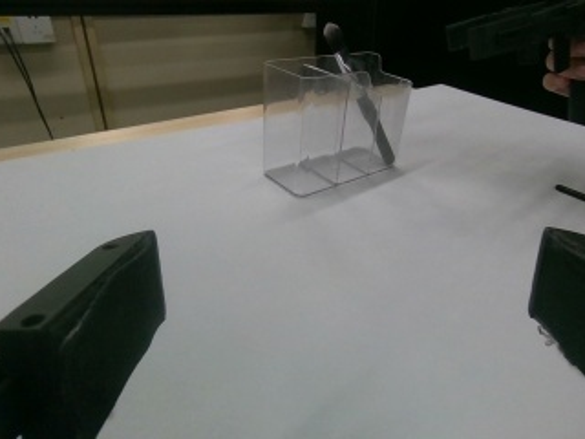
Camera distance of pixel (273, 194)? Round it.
34 centimeters.
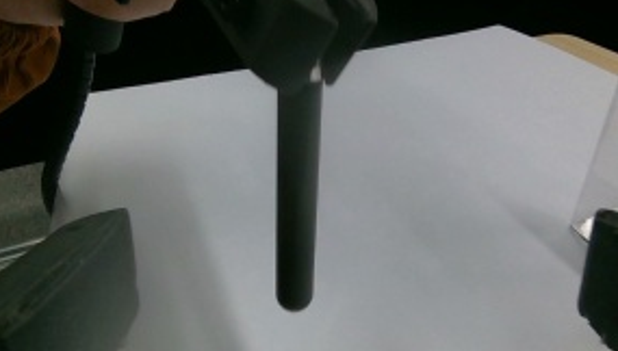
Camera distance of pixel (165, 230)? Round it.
30 centimeters.
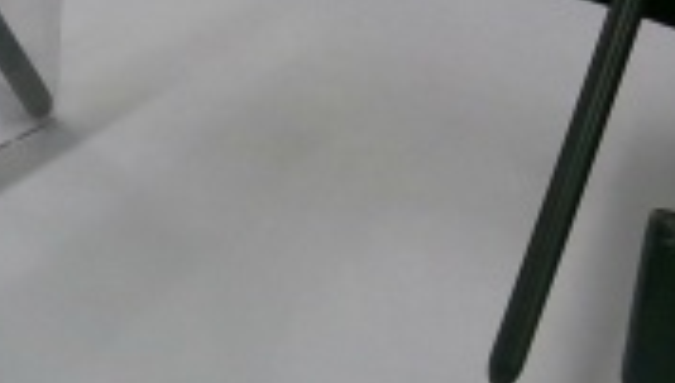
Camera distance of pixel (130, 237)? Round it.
27 centimeters.
